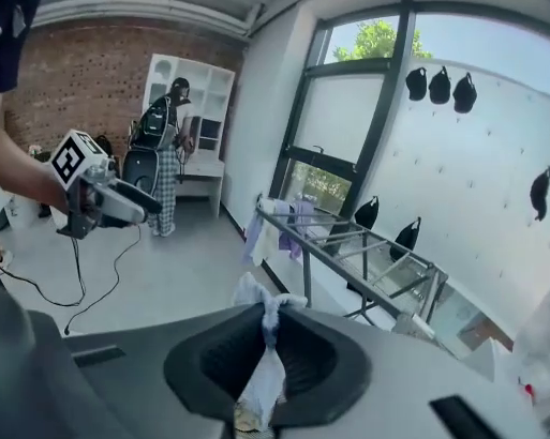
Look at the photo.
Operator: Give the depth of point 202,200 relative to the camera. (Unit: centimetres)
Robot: Its depth is about 250.8 cm.
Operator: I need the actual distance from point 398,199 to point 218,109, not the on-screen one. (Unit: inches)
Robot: It comes to 86.8 in.
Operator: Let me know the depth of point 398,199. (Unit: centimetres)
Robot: I'd say 88.7 cm.
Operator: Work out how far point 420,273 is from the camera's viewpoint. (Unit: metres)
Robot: About 0.773 m.
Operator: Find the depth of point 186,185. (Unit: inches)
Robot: 88.7 in or so.
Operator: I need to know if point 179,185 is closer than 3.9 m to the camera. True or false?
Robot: True.
